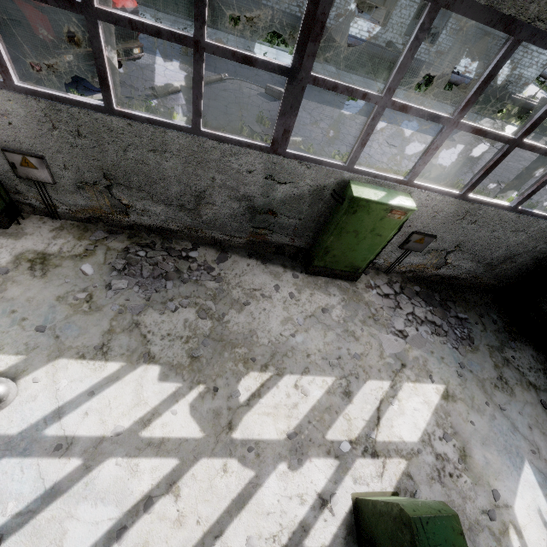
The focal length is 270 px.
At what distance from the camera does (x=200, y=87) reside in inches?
158

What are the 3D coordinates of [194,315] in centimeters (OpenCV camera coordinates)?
(-159, 85, 550)

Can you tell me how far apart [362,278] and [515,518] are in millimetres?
5234

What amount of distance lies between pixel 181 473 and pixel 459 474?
4925mm

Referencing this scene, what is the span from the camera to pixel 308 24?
3469 mm

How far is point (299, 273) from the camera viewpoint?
6855mm

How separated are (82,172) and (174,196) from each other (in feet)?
5.40

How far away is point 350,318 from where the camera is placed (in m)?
6.45

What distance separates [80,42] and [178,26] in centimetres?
997

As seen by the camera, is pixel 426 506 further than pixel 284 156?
No

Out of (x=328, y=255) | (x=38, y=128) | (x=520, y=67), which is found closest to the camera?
(x=38, y=128)

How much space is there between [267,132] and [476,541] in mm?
12231

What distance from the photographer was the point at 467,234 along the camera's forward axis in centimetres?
650

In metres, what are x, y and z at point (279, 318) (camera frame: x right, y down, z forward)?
(0.12, 0.98, 5.96)

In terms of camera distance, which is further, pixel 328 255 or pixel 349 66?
pixel 349 66

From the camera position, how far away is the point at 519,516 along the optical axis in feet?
16.0

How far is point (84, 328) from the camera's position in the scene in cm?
484

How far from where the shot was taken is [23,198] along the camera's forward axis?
555 centimetres

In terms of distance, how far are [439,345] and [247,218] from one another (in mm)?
5524

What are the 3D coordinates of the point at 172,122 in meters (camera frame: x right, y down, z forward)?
(-1.64, -2.44, 4.43)

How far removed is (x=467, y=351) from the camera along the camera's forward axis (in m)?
6.77

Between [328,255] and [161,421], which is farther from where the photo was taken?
[328,255]

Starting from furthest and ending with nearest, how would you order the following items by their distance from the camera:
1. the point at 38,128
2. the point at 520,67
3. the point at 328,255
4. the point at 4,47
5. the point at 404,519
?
the point at 520,67
the point at 328,255
the point at 38,128
the point at 4,47
the point at 404,519
